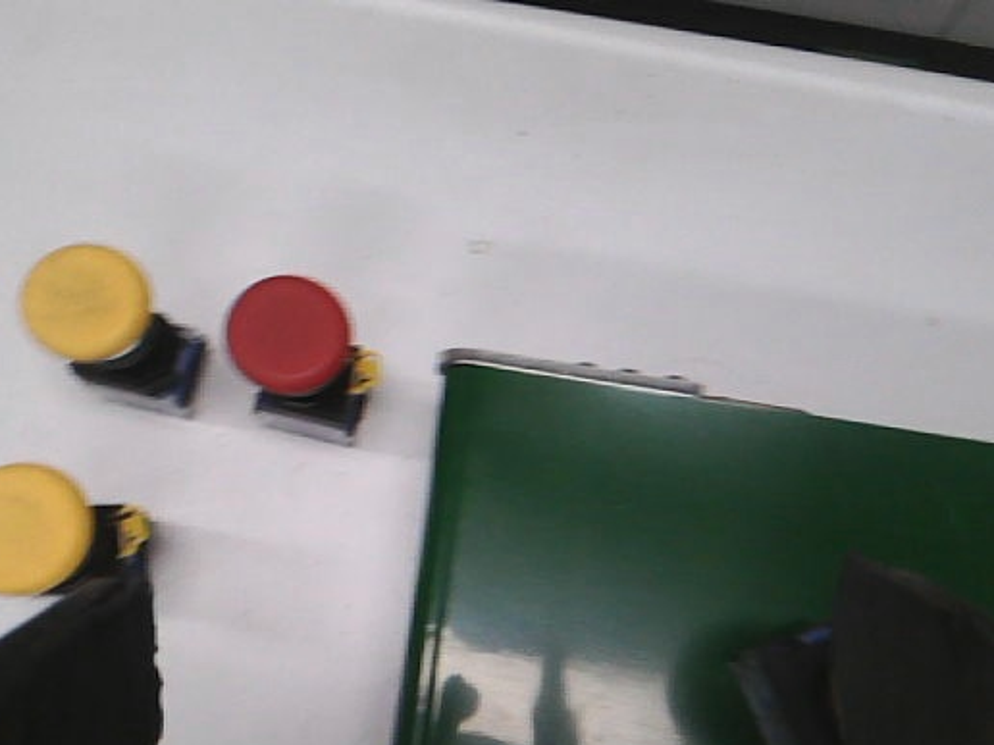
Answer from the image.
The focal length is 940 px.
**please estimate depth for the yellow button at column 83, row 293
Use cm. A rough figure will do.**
About 29 cm.

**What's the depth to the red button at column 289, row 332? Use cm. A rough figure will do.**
About 29 cm.

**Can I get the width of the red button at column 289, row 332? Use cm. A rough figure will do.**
About 4 cm.

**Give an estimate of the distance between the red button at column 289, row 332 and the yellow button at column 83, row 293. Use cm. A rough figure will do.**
About 6 cm.

